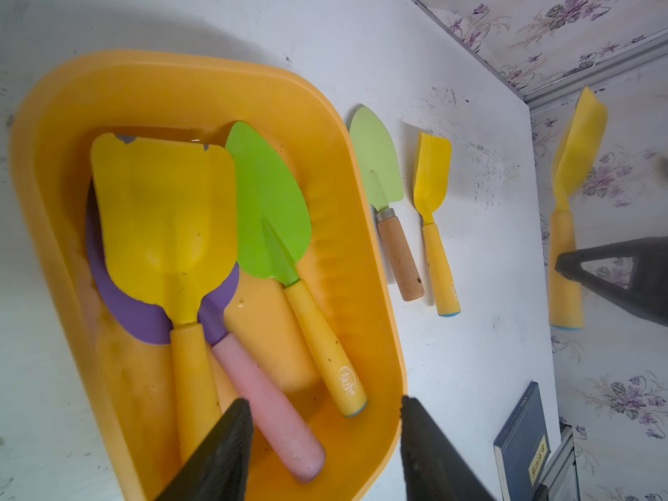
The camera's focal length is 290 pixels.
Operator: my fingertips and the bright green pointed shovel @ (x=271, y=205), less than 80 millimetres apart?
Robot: nope
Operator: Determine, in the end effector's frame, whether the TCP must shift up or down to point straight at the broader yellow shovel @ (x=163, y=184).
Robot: Move the gripper up.
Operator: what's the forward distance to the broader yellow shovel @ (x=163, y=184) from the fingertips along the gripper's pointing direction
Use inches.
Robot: Approximately 3.9 inches.
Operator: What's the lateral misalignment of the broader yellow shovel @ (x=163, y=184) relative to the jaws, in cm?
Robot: Approximately 9.6 centimetres to the left.
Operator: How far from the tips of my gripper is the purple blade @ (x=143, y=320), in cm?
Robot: Approximately 12.5 centimetres.
